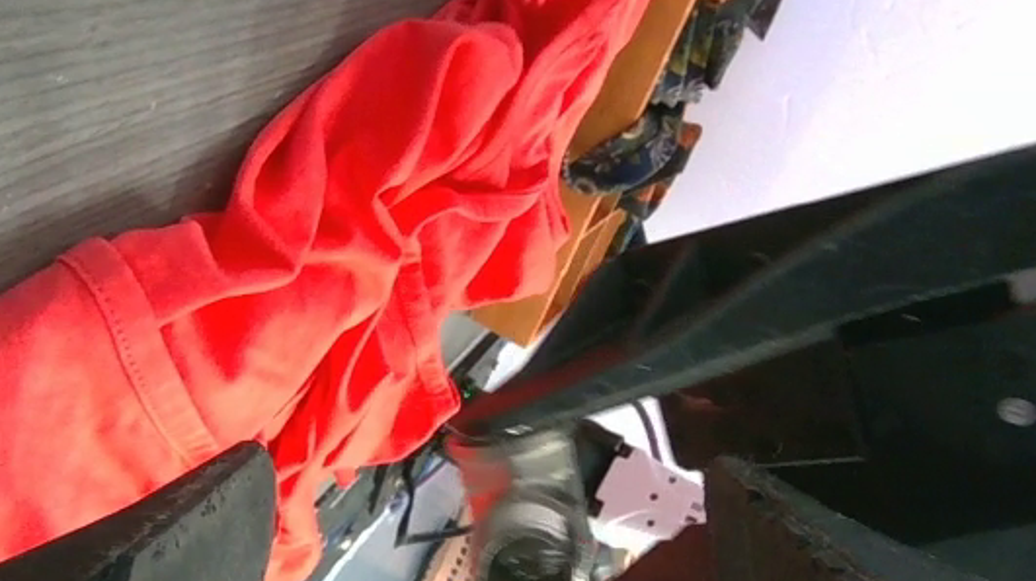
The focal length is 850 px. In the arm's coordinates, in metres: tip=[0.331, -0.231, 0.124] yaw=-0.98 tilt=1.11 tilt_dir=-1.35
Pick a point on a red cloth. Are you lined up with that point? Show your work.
Red cloth: pixel (239, 326)
Spot straight below the gripper: (3, 213)
Offset right in the image ≈ 0.015 m
Offset up in the image ≈ -0.061 m
Image right, in the arm's axes = (cos(yaw), sin(yaw)) = (cos(-0.98), sin(-0.98)) = (0.557, -0.830)
Image up, in the arm's axes = (-sin(yaw), cos(yaw)) = (0.830, 0.557)
Move = offset right × image right + offset up × image up = 0.015 × (0.557, -0.830) + (-0.061) × (0.830, 0.557) = (-0.042, -0.046) m
Target = tip + move = (0.331, -0.231) + (-0.042, -0.046) = (0.289, -0.277) m
Length of the move = √((-0.042)² + (-0.046)²) = 0.062 m
Lined up (within 0.02 m)? 0.062 ≥ 0.02, so no
